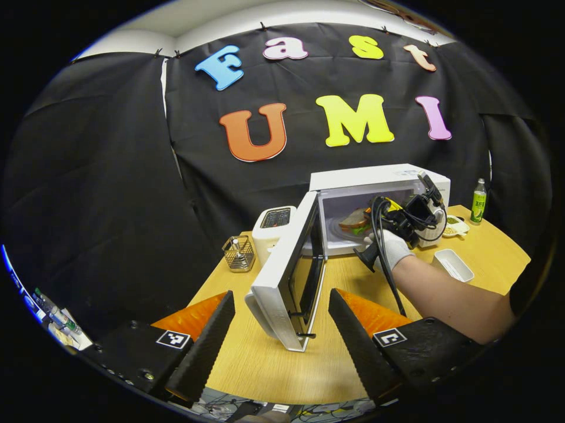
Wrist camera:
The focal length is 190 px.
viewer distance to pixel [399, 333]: 6 cm.
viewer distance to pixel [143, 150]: 62 cm.
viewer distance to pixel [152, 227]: 66 cm.
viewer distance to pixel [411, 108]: 64 cm.
